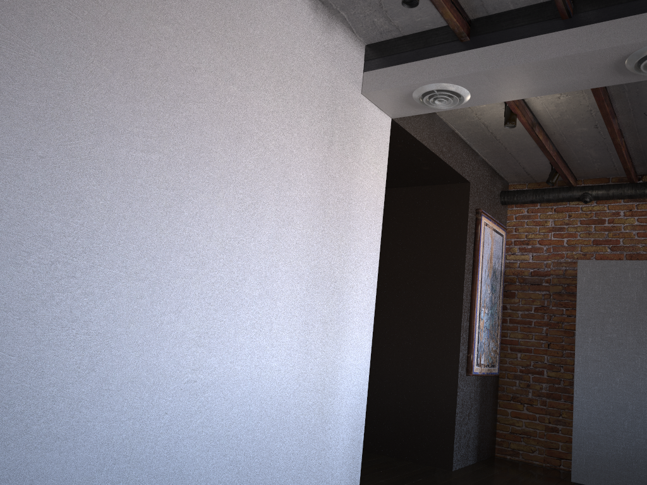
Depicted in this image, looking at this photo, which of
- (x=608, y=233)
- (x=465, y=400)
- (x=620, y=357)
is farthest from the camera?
(x=608, y=233)

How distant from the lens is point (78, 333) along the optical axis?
6.05 ft

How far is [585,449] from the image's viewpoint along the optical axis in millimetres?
4379

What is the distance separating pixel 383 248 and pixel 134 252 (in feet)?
11.4

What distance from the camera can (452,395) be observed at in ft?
15.2

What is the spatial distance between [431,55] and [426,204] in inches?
83.1

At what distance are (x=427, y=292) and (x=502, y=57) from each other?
8.08ft

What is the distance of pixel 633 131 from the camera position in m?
4.25

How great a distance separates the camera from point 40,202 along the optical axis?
68.7 inches

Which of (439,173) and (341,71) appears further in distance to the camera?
(439,173)

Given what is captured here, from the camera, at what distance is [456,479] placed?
4.26 m

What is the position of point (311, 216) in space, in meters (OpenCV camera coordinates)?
(-0.06, -0.16, 2.93)

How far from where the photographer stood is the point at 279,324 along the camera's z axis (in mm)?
2709

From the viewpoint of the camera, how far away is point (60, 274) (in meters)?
1.80

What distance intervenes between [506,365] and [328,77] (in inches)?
145

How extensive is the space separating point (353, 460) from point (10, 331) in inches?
85.9

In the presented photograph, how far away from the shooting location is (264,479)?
261 centimetres

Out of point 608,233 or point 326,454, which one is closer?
point 326,454

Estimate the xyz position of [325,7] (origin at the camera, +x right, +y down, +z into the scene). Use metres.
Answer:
(0.01, -1.30, 3.06)

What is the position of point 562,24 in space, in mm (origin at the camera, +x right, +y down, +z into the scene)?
(1173, -1085, 2747)

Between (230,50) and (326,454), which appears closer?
(230,50)

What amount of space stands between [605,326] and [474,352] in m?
1.05

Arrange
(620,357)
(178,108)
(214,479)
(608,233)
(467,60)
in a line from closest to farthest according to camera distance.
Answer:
(178,108)
(214,479)
(467,60)
(620,357)
(608,233)
